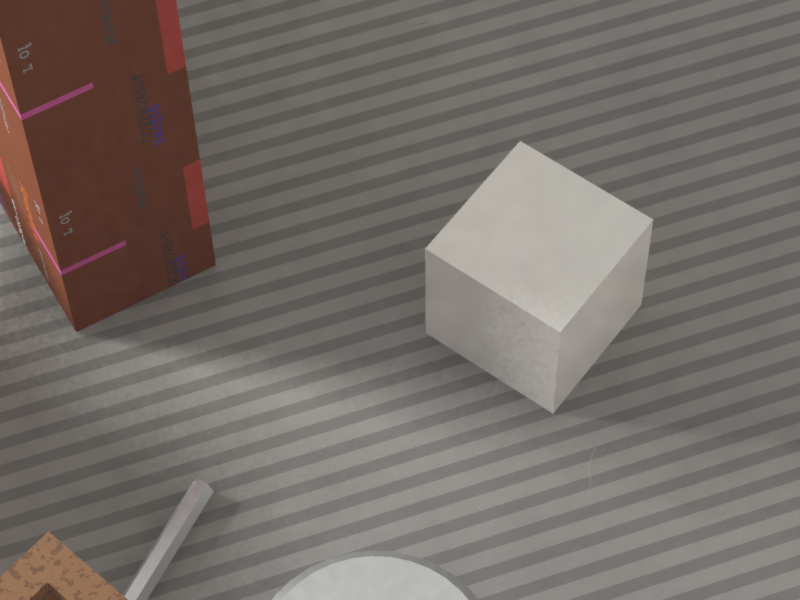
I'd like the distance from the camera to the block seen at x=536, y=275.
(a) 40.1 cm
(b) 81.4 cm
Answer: (b) 81.4 cm
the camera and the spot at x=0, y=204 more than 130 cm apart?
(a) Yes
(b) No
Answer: (b) No
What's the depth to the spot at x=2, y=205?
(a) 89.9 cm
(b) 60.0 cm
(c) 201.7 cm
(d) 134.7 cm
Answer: (a) 89.9 cm
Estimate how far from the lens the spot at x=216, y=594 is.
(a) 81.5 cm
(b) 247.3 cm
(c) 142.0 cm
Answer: (a) 81.5 cm
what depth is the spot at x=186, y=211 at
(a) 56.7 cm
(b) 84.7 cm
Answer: (b) 84.7 cm
